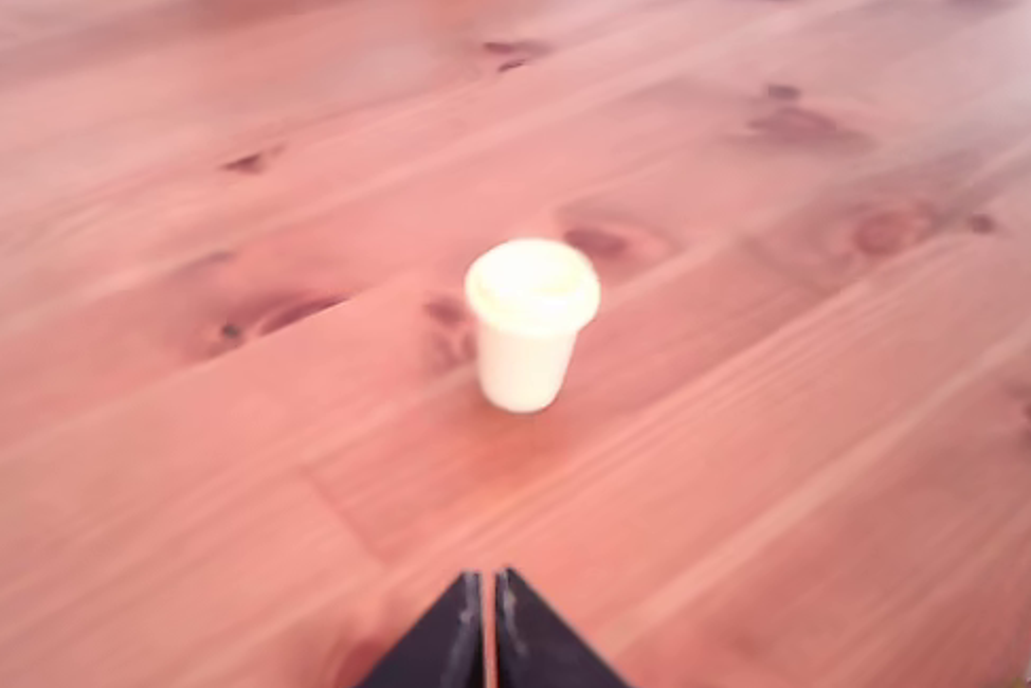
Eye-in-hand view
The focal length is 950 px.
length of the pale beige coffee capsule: 2.0 in
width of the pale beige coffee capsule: 1.3 in
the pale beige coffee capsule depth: 9.9 in
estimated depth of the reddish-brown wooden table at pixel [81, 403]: 10.9 in
